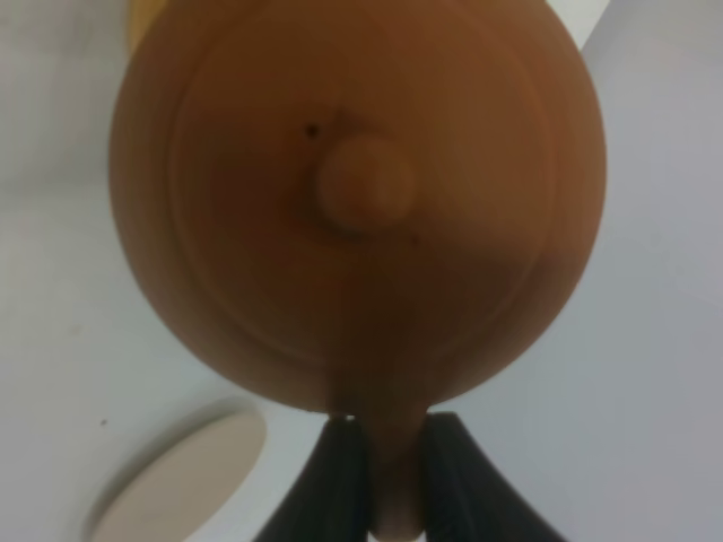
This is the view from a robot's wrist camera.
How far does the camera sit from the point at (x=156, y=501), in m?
0.346 metres
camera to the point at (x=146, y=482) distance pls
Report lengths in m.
0.324 metres
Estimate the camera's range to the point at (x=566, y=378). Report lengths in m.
0.511 metres
